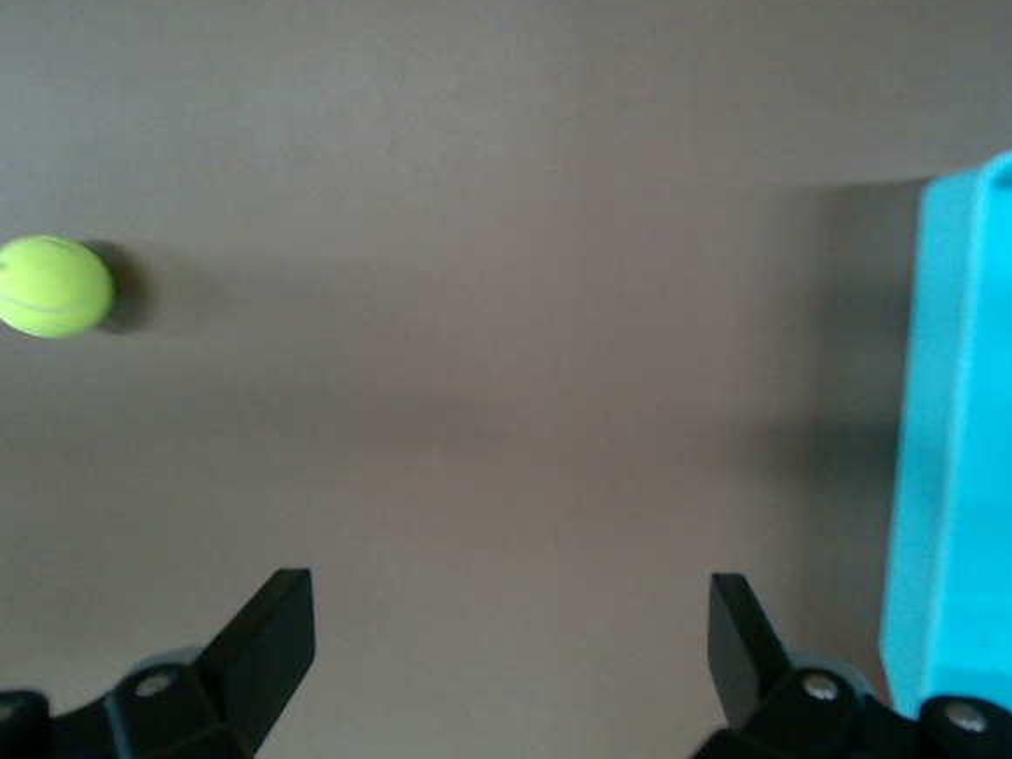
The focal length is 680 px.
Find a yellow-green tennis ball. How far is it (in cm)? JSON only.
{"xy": [56, 287], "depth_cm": 42.3}
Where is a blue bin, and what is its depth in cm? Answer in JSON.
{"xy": [1002, 559], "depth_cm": 42.0}
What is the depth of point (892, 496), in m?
0.424
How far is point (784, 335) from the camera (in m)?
0.412
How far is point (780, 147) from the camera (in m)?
0.385
